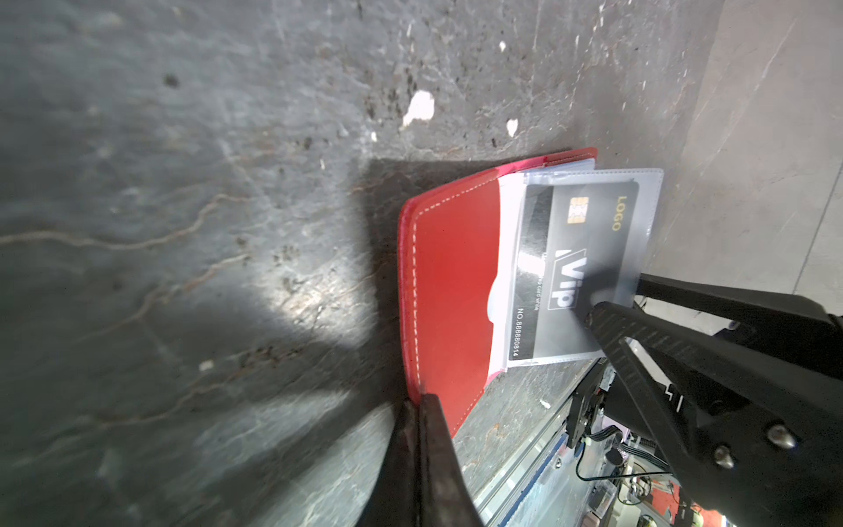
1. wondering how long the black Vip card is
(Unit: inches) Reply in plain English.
I'd say 3.1 inches.
